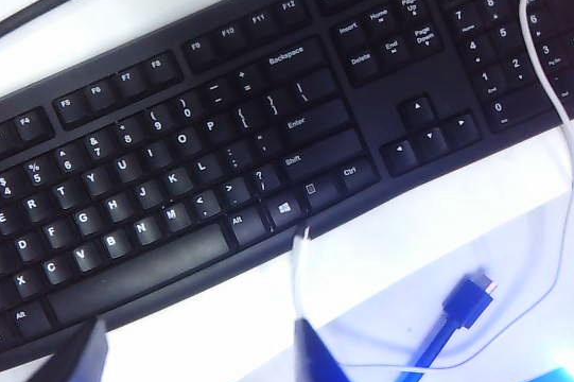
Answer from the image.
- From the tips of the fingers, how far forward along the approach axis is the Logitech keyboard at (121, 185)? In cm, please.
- ~16.9 cm
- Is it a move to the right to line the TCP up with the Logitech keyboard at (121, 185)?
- No
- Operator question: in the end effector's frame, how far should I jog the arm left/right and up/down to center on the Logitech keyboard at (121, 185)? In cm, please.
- Left by 6.5 cm / down by 8.6 cm
